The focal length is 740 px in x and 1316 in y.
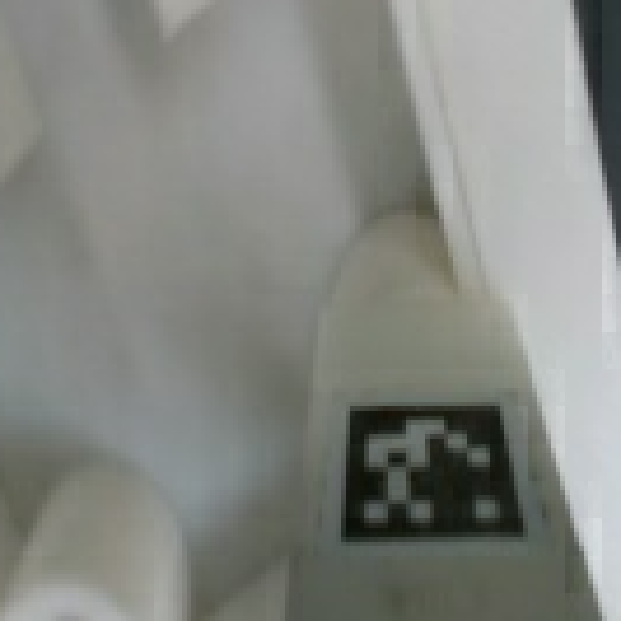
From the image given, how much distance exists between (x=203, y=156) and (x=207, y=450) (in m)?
0.035

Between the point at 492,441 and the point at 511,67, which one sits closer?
the point at 492,441

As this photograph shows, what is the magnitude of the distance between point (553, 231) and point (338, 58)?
46 millimetres

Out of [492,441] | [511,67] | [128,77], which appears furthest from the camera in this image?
[128,77]

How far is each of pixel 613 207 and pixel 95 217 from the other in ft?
0.335

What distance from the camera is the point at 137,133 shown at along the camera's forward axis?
0.145 m

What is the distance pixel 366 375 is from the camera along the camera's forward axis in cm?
9.4

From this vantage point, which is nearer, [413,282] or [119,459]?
[413,282]

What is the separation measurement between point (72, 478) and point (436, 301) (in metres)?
0.085

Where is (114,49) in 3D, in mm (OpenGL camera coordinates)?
(-36, 27, -142)

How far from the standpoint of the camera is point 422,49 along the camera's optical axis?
111mm

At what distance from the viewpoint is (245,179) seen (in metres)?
0.146

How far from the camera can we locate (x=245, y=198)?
0.146 m

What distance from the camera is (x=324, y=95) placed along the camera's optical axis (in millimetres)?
142

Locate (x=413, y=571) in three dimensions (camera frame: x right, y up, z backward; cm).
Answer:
(1.0, -1.5, -7.3)

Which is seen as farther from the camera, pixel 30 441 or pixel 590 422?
pixel 30 441

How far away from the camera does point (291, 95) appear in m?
0.142

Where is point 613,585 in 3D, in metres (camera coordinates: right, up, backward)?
(0.054, -0.027, -0.126)

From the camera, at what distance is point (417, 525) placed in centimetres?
7.7

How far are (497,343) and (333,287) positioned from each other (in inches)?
1.74

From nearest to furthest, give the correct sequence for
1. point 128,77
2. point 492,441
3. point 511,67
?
1. point 492,441
2. point 511,67
3. point 128,77

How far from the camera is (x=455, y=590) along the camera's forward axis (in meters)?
0.072

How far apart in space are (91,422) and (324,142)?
5.9 centimetres
